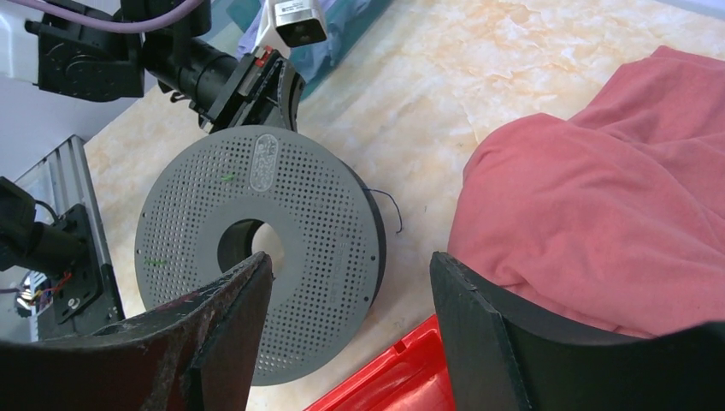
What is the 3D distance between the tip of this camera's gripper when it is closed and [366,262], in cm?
12.4

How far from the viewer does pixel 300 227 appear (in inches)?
11.03

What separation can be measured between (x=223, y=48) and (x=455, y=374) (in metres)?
0.63

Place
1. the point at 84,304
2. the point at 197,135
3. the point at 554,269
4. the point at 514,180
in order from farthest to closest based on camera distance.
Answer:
the point at 197,135, the point at 84,304, the point at 514,180, the point at 554,269

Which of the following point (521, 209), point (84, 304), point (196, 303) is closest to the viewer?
point (196, 303)

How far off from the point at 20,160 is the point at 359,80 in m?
0.69

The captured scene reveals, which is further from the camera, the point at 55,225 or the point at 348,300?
the point at 55,225

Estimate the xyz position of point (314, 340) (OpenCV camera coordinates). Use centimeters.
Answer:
(-3.6, 9.9, 27.7)

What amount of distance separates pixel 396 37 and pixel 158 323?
0.52 metres

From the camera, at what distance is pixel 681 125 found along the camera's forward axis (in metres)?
0.32

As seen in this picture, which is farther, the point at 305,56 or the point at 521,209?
the point at 305,56

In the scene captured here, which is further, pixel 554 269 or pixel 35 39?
pixel 35 39

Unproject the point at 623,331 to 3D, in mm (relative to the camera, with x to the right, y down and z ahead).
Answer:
(175, 83, 245)

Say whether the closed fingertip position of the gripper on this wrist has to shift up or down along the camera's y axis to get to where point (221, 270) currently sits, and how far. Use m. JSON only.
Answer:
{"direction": "down", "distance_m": 0.029}

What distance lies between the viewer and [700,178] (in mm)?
289

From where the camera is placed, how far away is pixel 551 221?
0.893ft

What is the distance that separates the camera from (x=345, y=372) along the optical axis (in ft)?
1.10

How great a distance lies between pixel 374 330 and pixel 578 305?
172 millimetres

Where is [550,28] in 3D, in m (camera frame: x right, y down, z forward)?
(0.221, -0.211, 0.432)

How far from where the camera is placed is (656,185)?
0.27 meters

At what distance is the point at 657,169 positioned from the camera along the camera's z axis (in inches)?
10.86

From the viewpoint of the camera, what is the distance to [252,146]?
0.28 metres

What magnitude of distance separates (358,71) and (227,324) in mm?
473

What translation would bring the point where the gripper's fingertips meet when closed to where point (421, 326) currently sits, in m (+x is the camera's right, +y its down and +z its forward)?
(0.045, 0.061, 0.104)

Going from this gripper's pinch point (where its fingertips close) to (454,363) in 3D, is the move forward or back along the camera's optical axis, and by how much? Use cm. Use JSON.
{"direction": "back", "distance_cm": 3.3}

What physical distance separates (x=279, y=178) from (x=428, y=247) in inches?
6.41

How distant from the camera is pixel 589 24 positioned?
41.5 centimetres
